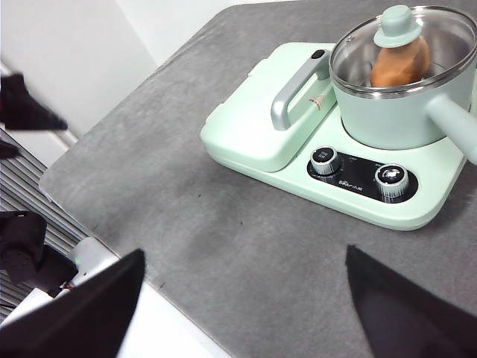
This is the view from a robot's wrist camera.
sideways and vertical correction to aim the gripper at the potato at (x=399, y=62)? -> 172 millimetres to the right, then 56 millimetres up
how much further forward from the fingertips to the potato at (x=399, y=62) -> 293 millimetres
